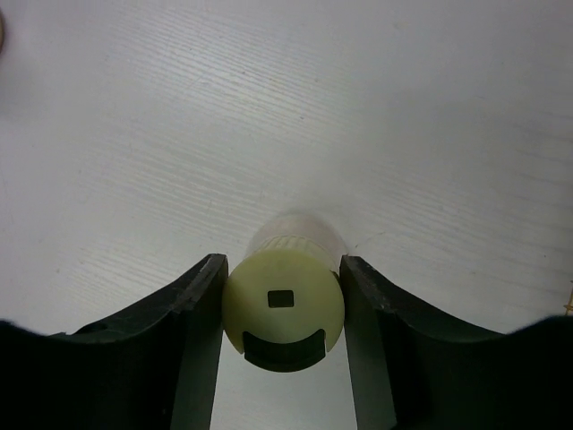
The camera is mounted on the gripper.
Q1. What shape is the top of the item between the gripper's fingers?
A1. It is round, like a circle.

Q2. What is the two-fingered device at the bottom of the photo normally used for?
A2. gripping and holding objects

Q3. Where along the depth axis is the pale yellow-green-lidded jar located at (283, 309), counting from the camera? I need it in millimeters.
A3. 128

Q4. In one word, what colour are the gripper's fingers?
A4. Black

